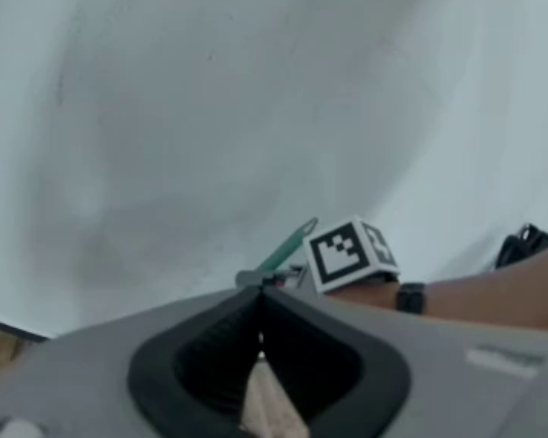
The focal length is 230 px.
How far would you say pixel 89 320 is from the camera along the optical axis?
1.211ft

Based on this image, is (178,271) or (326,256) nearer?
(326,256)

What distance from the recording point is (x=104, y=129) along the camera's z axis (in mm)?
198

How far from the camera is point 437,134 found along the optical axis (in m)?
0.357

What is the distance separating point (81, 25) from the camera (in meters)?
0.127

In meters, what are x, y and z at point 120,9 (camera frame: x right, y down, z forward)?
(-0.143, -0.193, 0.132)

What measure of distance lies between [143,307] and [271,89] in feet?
1.390

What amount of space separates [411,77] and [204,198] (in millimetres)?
342

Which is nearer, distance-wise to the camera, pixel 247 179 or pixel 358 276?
pixel 358 276

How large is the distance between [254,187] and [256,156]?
4.6cm

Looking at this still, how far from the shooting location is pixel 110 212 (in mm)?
258

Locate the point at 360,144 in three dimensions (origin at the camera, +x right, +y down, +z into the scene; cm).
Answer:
(12.8, -10.4, 31.7)

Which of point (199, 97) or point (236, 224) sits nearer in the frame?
point (199, 97)

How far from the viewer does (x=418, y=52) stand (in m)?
0.252

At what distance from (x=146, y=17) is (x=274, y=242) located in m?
0.354

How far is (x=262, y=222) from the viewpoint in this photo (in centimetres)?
35.2

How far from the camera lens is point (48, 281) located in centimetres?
28.4

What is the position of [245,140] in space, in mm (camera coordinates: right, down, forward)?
(-33, -93, 260)

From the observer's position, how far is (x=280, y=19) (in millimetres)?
185

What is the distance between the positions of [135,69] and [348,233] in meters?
0.280

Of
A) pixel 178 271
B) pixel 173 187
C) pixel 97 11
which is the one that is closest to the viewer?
pixel 97 11

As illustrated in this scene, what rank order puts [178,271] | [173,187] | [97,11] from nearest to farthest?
[97,11] → [173,187] → [178,271]

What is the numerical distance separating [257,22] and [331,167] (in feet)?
0.704
